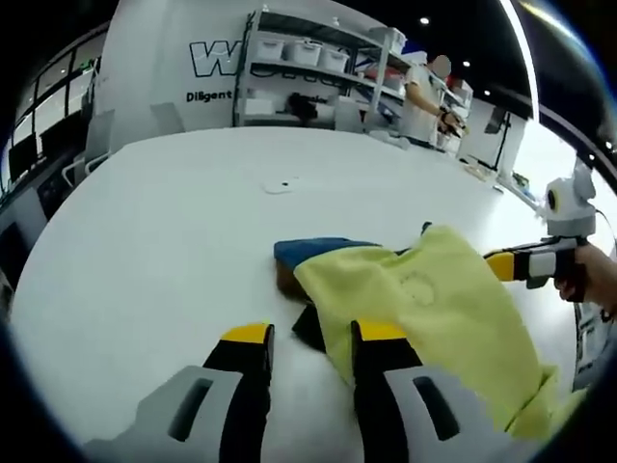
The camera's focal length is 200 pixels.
Input: Would you say the spot at pixel 324,119 lies more than 4000 mm from where the camera is?
A. Yes B. No
Output: B.
Input: Say the depth of the spot at pixel 156,299.
A. 115 mm B. 45 mm C. 72 mm D. 185 mm
Output: A.
Input: Give me the depth of the spot at pixel 468,110.
A. 2019 mm B. 791 mm C. 3226 mm D. 1264 mm
Output: C.
Input: Quick one: depth of the spot at pixel 278,290?
A. 273 mm B. 80 mm C. 148 mm
Output: C.
Input: how much further is the spot at pixel 281,74 than the spot at pixel 180,270 from the cam
A. 1114 mm B. 448 mm C. 1756 mm D. 707 mm
Output: C.
Input: The spot at pixel 447,178: less than 1000 mm from camera?
A. Yes B. No
Output: A.
